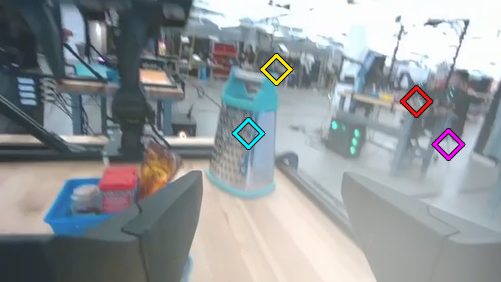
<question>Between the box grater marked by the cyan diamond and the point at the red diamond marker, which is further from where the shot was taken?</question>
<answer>The point at the red diamond marker.</answer>
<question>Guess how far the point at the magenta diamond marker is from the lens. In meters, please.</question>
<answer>4.69 metres.</answer>
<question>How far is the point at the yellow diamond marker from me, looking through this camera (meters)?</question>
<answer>5.10 metres.</answer>
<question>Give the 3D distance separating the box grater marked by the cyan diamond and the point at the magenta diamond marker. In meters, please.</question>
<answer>5.51 metres.</answer>
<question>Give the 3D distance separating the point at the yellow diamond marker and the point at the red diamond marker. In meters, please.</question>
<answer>2.60 metres.</answer>
